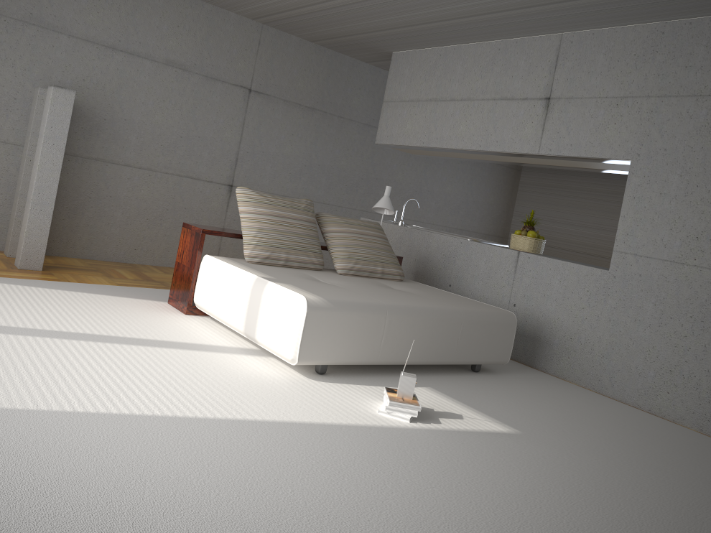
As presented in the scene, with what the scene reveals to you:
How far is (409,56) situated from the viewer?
761 cm

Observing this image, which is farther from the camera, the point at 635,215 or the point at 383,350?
the point at 635,215

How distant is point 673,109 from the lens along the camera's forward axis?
504 cm

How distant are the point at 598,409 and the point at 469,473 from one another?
6.99 feet

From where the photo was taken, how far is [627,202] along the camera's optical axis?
529 cm

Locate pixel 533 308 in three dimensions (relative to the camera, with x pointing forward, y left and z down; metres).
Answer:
(5.93, -1.65, 0.38)

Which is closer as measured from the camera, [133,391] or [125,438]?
[125,438]

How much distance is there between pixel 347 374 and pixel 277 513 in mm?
2056

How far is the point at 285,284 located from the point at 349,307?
49 cm

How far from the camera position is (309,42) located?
8114 mm

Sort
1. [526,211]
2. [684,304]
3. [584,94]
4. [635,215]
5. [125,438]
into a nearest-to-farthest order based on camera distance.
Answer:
[125,438] < [684,304] < [635,215] < [584,94] < [526,211]

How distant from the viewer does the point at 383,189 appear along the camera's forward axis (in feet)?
30.7

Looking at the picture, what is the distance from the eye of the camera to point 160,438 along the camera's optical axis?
2.80 m

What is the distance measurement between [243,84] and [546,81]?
3665 millimetres

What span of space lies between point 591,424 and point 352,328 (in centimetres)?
174

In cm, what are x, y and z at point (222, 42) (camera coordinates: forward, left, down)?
(741, 159, -268)

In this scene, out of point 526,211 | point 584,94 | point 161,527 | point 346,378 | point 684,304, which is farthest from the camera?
point 526,211

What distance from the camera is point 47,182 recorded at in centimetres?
572

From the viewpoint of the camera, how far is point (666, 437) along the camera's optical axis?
444cm

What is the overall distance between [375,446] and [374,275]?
8.99ft

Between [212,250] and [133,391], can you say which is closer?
[133,391]

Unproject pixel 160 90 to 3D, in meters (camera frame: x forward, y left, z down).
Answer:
(7.09, 2.22, -2.00)

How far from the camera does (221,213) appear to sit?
7.85 m
